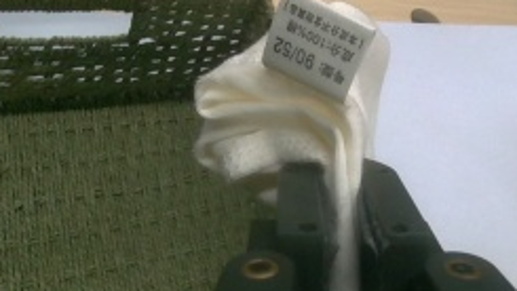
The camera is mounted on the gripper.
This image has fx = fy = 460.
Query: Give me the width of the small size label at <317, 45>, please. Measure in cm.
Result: 2.3 centimeters
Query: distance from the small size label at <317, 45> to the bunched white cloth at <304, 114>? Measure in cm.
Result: 1.6 centimeters
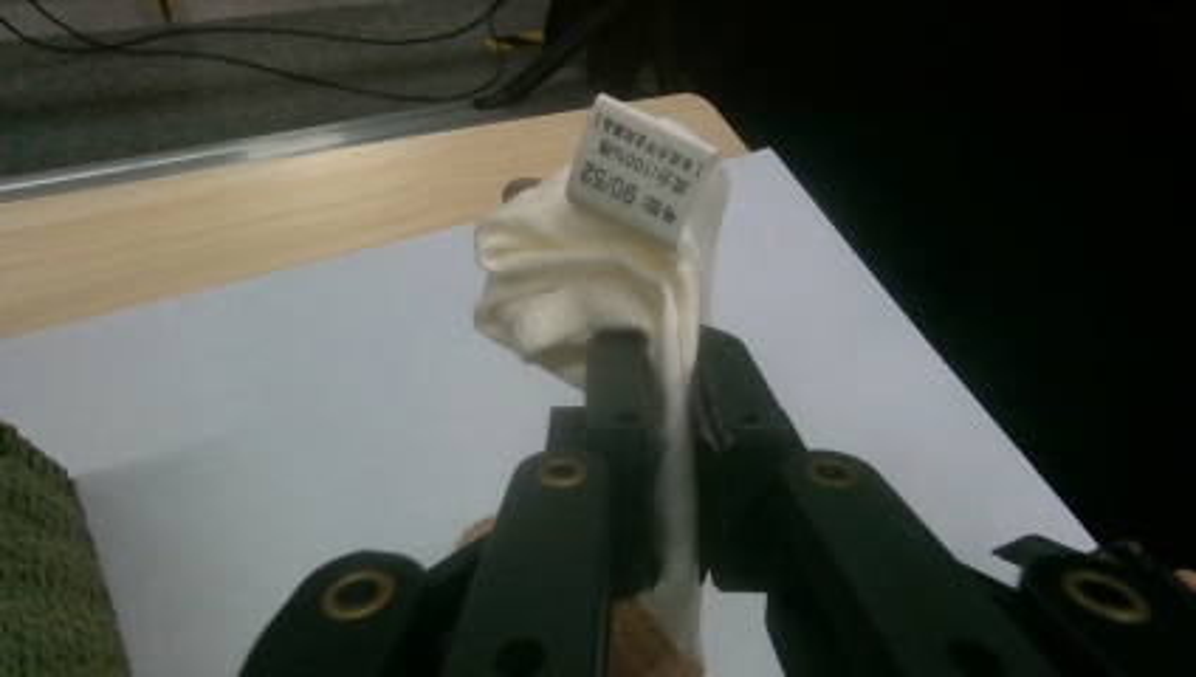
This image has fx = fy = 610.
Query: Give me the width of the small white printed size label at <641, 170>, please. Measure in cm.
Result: 2.3 centimeters
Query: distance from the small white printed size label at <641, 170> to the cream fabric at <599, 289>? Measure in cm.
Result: 2.2 centimeters
